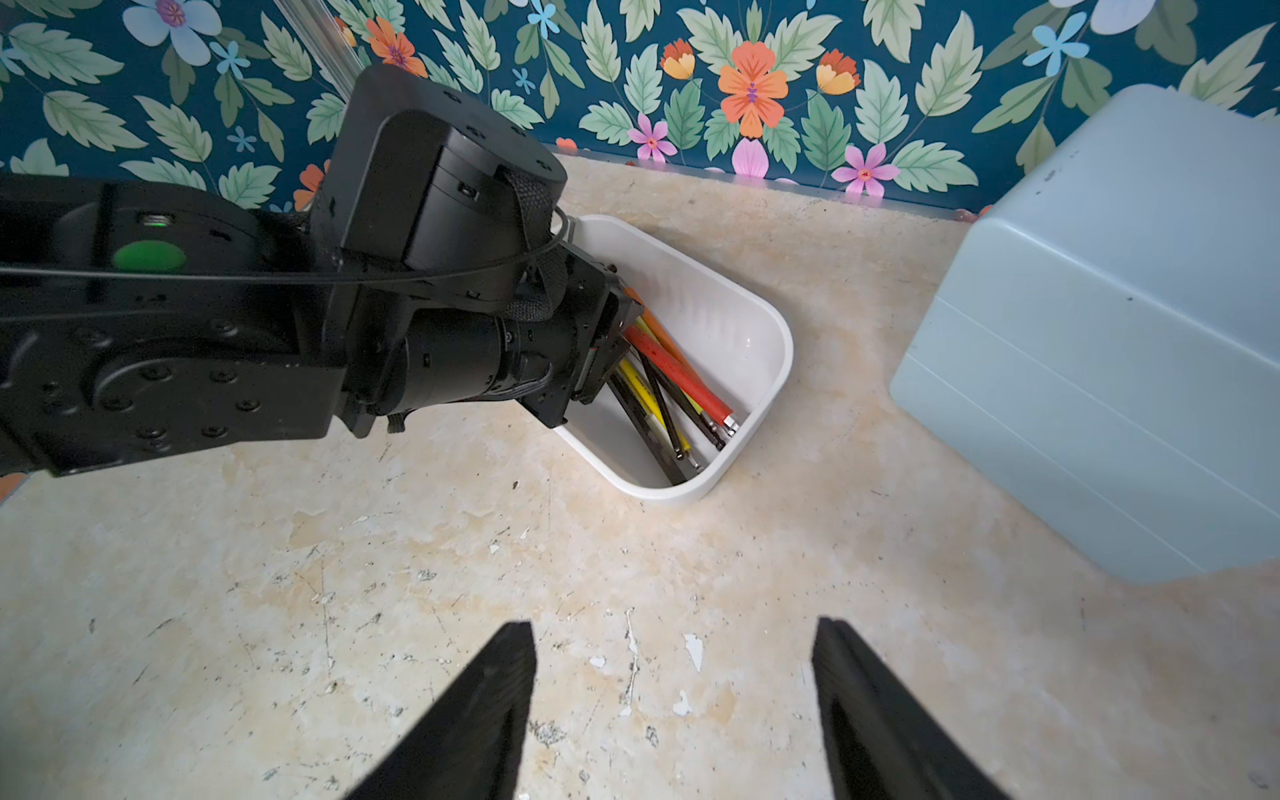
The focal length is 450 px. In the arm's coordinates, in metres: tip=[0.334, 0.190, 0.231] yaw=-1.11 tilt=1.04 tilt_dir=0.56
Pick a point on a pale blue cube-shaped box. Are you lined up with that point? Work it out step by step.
Pale blue cube-shaped box: at (1091, 368)
Going straight down, the gripper lands at: (708, 683)
Offset right in the picture ≈ 0.188 m
Offset up in the picture ≈ 0.113 m
Picture right, in the arm's axes = (cos(yaw), sin(yaw)) = (cos(-1.11), sin(-1.11)) = (0.445, -0.896)
Picture up, in the arm's axes = (-sin(yaw), cos(yaw)) = (0.896, 0.445)
Move = offset right × picture right + offset up × picture up = 0.188 × (0.445, -0.896) + 0.113 × (0.896, 0.445) = (0.185, -0.118) m
New position = tip + move = (0.334, 0.190) + (0.185, -0.118) = (0.519, 0.072) m
Length of the move = √(0.185² + (-0.118)²) = 0.219 m
Lined up (within 0.02 m)? 0.219 ≥ 0.02, so no
